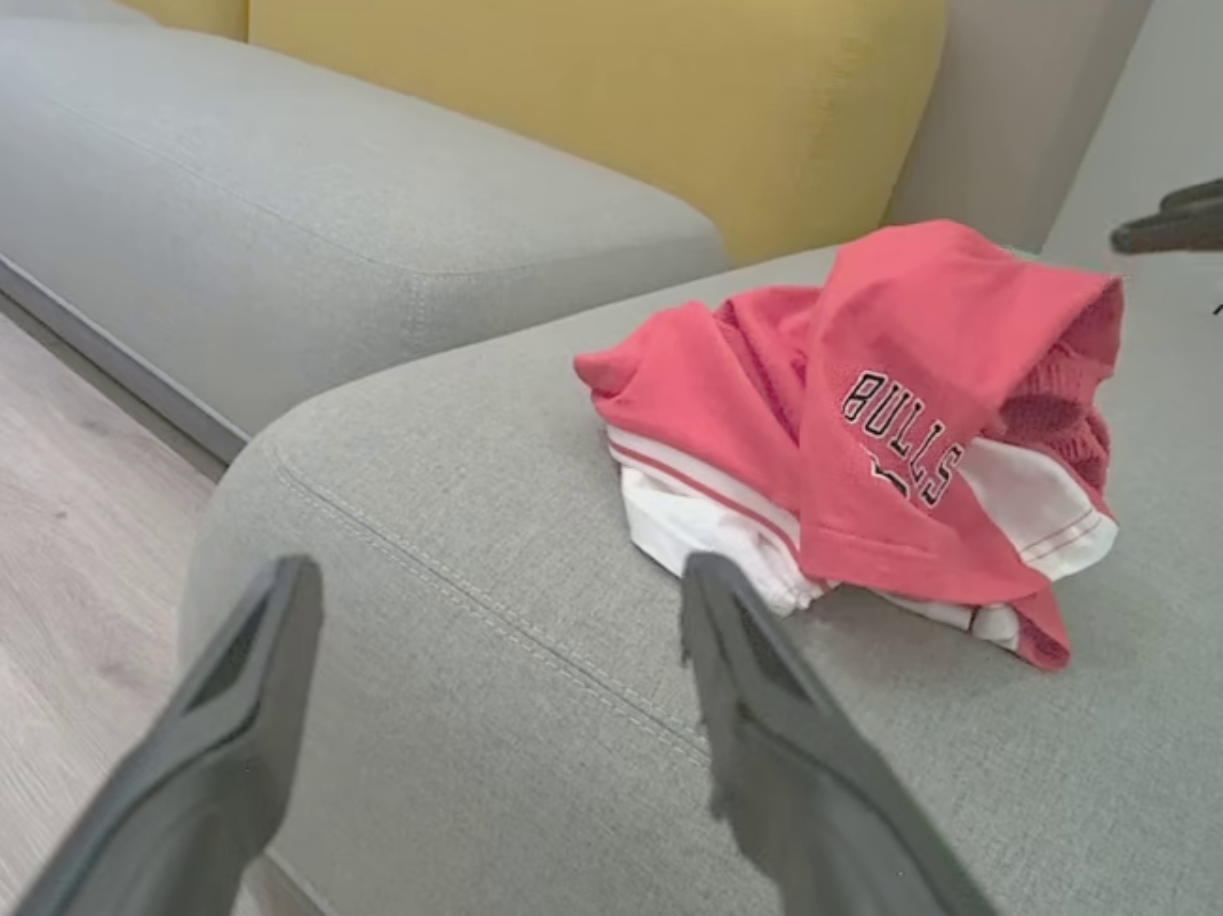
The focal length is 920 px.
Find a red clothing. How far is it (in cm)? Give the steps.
Pixel: (836, 390)
Endpoints: (658, 314), (1103, 481)
Span in pixels = √((1103 − 658)² + (481 − 314)²) = 475 px
Physical span ≈ 20.2 cm
Depth = focal length × physical span / span in pixels = 920 × 20.2 / 475 = 39.1 cm
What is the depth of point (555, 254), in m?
0.849
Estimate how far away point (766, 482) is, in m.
0.377
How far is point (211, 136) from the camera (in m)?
0.933
